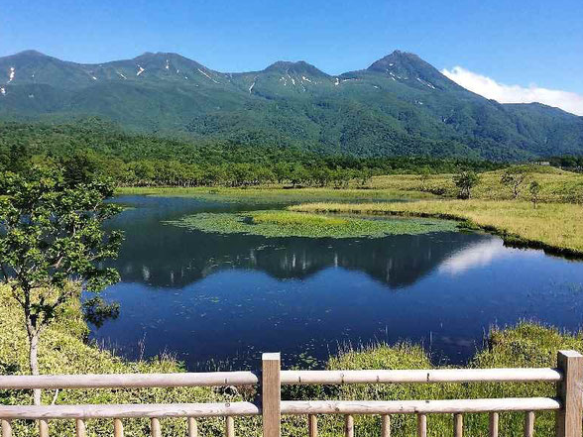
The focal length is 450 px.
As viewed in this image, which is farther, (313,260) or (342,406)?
(313,260)

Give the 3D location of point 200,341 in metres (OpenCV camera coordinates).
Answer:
(-4.74, 6.43, 23.58)

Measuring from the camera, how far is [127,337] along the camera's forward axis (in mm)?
24172

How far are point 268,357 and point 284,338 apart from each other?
18.9 meters

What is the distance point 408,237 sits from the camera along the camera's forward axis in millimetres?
55717

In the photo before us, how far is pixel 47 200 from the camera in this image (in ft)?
48.8

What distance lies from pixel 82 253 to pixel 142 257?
30.5m

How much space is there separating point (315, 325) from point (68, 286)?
643 inches

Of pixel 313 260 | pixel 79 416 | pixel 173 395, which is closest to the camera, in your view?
pixel 79 416

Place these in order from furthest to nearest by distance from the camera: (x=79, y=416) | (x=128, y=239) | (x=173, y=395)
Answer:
(x=128, y=239), (x=173, y=395), (x=79, y=416)

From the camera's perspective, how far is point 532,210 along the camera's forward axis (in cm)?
7180

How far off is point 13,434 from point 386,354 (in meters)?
13.2

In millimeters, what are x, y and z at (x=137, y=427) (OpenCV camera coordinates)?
(-4047, 5494, 11827)

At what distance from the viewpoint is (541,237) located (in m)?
50.2

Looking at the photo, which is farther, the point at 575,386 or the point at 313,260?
the point at 313,260

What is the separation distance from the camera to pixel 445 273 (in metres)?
39.5

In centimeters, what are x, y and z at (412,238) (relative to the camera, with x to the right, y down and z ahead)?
(1480, 243, 5506)

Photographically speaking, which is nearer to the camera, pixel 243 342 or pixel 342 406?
pixel 342 406

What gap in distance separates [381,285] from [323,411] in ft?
101

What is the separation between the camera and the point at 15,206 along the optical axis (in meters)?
15.2

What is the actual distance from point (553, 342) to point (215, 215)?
5987cm

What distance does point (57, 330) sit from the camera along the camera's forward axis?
72.7 ft

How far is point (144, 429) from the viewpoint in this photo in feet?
39.7
